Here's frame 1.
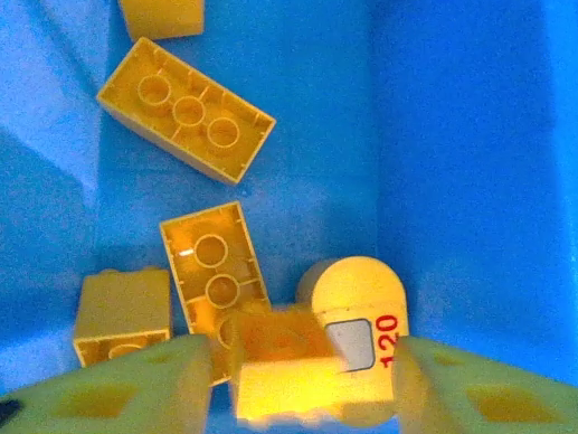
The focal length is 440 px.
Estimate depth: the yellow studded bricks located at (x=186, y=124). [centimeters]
The depth is 17.4cm.

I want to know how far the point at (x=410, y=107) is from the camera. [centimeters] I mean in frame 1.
Roughly 17.7cm from the viewpoint.

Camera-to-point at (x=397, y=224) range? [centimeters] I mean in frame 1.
About 18.5cm.

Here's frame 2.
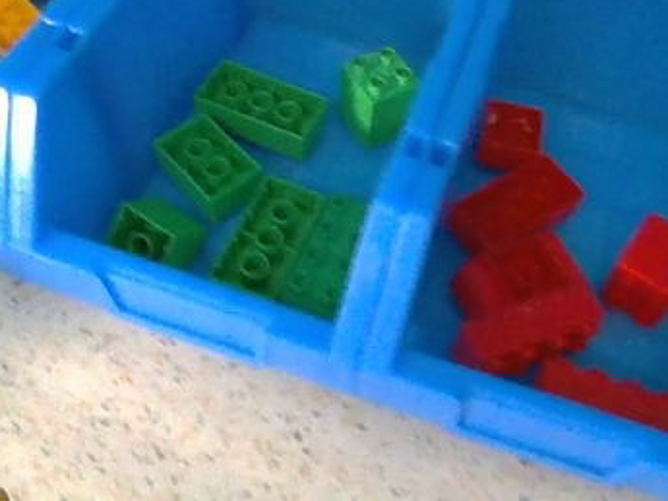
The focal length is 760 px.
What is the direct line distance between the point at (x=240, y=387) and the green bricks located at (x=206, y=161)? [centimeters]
11.5cm

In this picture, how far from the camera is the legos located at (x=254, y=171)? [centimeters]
Roughly 37.7cm from the viewpoint.

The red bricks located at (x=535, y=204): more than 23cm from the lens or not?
Yes.

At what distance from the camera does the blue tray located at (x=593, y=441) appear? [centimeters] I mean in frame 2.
28.4cm, roughly.

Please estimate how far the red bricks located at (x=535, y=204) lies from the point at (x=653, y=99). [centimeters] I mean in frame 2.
That's roughly 9.7cm.

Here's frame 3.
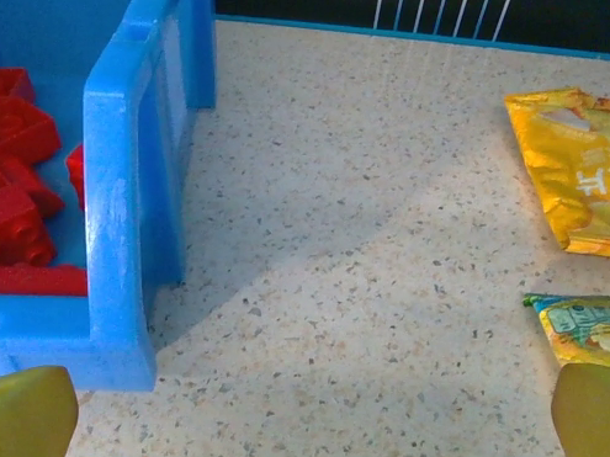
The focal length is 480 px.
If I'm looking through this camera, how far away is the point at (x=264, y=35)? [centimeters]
Estimated at 38.4cm.

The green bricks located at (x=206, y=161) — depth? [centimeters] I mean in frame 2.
Close to 38.3cm.

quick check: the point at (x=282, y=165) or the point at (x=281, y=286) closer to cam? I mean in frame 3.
Should be the point at (x=281, y=286).

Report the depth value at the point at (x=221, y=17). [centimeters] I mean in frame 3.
It's roughly 42.5cm from the lens.

